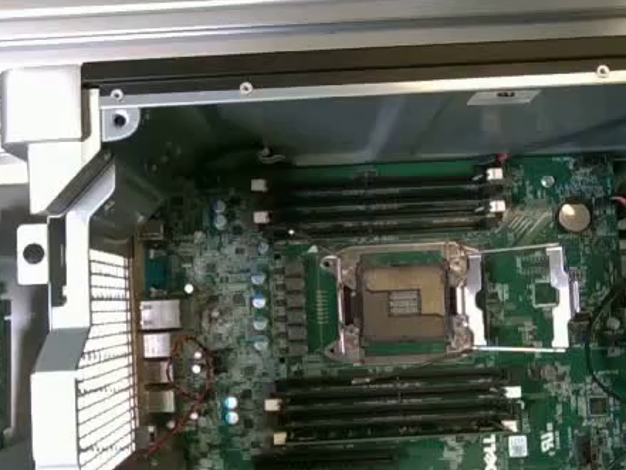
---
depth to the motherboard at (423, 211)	36.4 cm
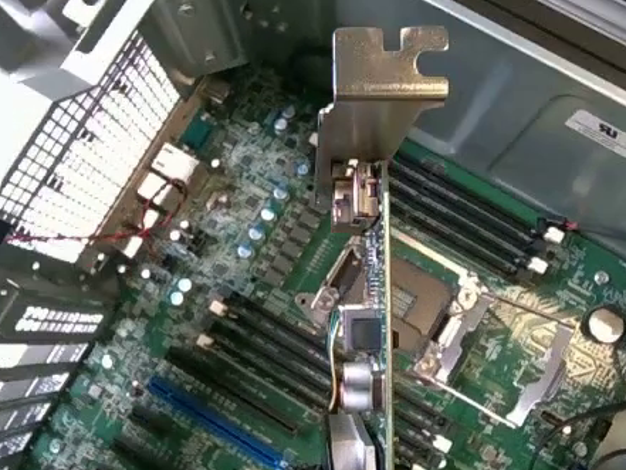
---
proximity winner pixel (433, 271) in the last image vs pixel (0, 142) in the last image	pixel (0, 142) in the last image
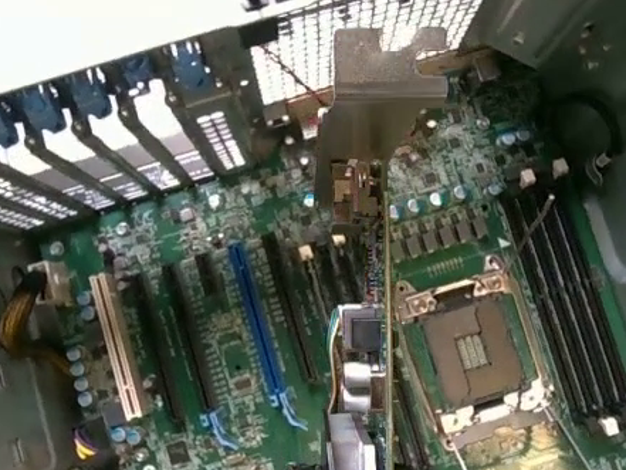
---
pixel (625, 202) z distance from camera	30.3 cm
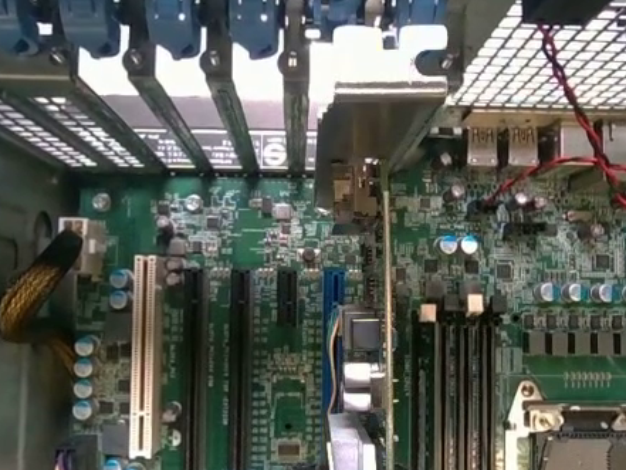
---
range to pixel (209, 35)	15.0 cm
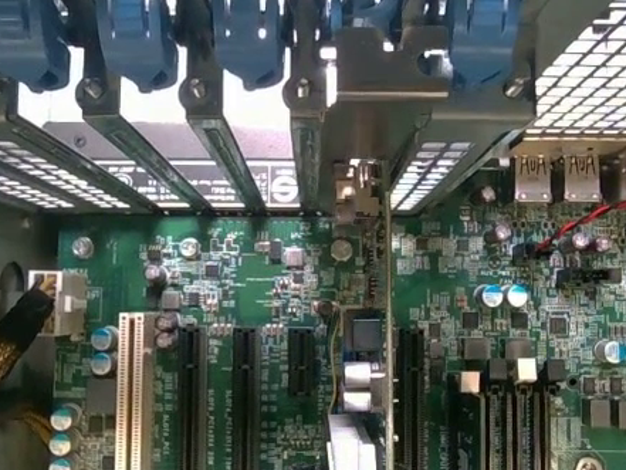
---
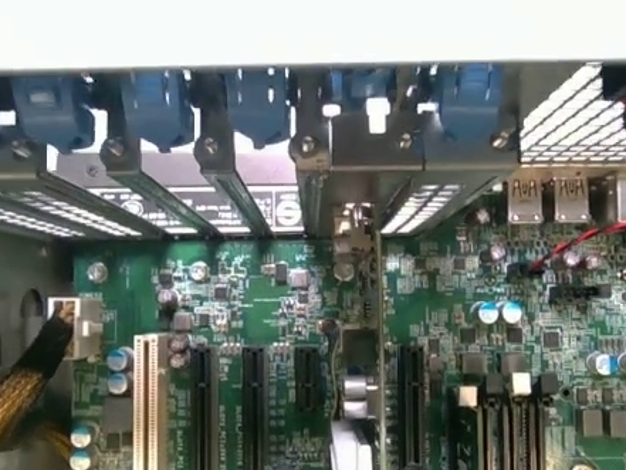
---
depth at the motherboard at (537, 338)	22.3 cm
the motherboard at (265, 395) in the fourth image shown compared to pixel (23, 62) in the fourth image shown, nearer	pixel (23, 62) in the fourth image shown
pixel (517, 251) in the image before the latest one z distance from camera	21.7 cm
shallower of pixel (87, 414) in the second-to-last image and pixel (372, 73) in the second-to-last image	pixel (372, 73) in the second-to-last image
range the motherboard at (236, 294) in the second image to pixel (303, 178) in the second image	8.3 cm
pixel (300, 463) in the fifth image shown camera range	20.5 cm
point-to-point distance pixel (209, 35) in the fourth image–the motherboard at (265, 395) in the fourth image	15.8 cm
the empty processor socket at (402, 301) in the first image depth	35.7 cm
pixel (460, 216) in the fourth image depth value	25.9 cm
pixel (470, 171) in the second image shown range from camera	34.4 cm
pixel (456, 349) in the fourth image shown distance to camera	24.8 cm
